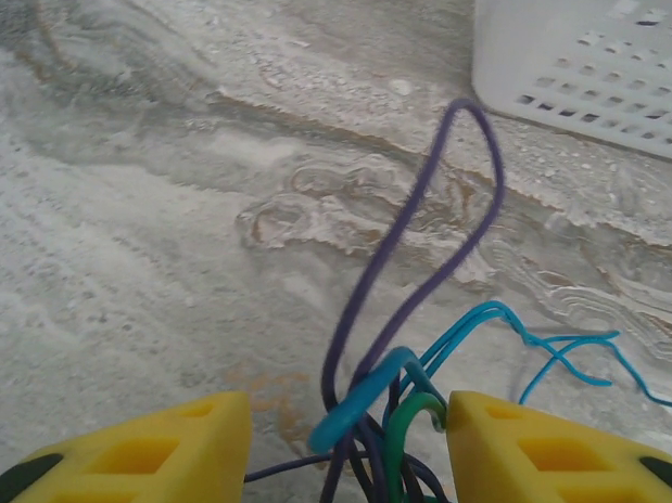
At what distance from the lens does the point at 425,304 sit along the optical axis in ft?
0.532

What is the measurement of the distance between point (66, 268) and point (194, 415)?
0.314 ft

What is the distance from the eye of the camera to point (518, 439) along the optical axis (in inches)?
2.70

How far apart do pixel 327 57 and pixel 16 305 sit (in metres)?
0.164

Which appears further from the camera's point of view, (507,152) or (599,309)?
(507,152)

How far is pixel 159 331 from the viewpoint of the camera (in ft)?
0.466

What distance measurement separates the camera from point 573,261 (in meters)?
0.182

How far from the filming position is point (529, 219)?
0.187 m

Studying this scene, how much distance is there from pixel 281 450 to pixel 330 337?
40 mm

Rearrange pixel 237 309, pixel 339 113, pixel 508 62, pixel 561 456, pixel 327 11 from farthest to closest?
1. pixel 327 11
2. pixel 339 113
3. pixel 508 62
4. pixel 237 309
5. pixel 561 456

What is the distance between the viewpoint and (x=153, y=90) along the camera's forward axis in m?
0.181

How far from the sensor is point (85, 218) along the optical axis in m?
0.153

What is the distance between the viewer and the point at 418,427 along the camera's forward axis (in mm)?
143

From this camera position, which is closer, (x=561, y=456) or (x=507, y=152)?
(x=561, y=456)

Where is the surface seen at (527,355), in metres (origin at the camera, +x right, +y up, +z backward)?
(0.073, -0.040, -0.161)

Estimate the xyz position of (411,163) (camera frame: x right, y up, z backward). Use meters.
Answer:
(0.034, 0.039, -0.189)

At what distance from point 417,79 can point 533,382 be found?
14.8cm

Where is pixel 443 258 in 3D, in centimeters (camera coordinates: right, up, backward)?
(4.3, -0.3, -17.2)

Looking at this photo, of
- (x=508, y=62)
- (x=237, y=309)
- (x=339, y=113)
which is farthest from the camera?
(x=339, y=113)

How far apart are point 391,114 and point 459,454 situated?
155mm

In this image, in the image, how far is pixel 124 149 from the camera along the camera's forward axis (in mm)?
168

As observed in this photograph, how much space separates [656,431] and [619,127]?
0.430 feet
